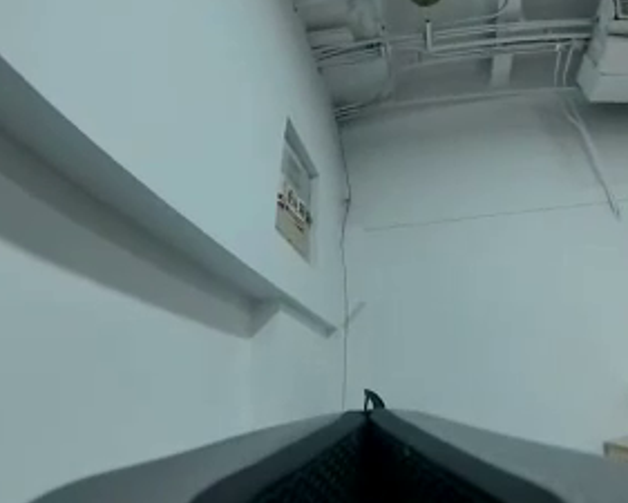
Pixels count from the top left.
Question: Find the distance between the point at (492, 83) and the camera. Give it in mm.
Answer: It's 2102 millimetres away.

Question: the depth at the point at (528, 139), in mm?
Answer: Approximately 1966 millimetres.

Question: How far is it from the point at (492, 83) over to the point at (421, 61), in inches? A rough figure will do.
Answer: About 25 inches apart.

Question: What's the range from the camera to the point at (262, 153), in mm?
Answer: Roughly 1117 millimetres.

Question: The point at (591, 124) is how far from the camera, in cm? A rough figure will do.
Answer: About 185 centimetres.

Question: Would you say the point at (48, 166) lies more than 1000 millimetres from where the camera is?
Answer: No

